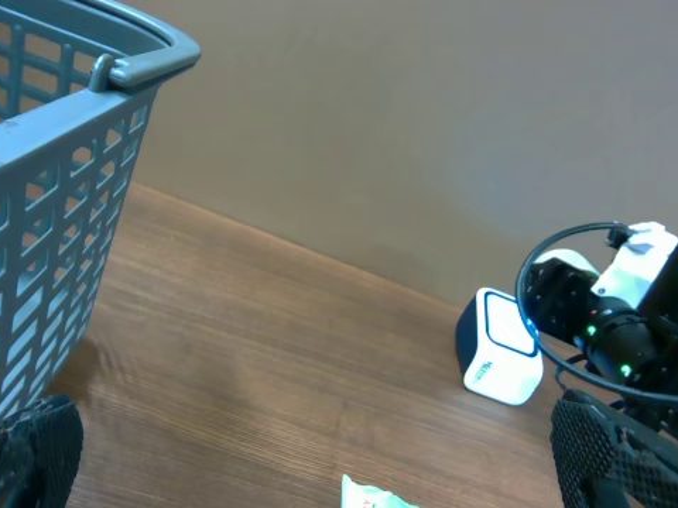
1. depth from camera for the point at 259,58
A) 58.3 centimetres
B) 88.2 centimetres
A) 58.3 centimetres
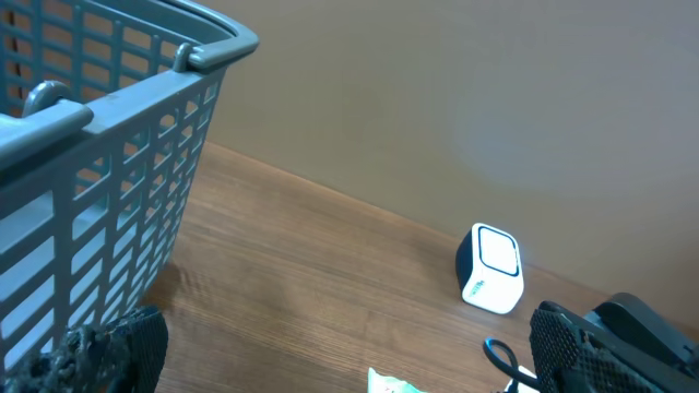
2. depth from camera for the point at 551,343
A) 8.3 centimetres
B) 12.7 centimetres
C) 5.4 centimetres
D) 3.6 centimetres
A) 8.3 centimetres
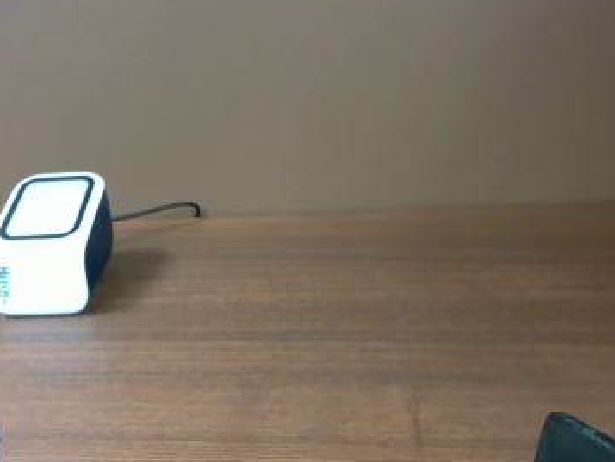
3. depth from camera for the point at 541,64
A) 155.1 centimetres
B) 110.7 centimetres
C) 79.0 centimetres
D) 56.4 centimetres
D) 56.4 centimetres
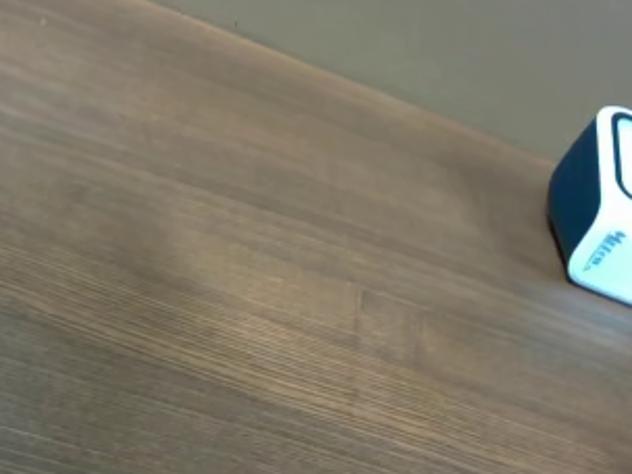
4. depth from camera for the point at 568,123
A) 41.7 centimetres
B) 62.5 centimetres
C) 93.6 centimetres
B) 62.5 centimetres
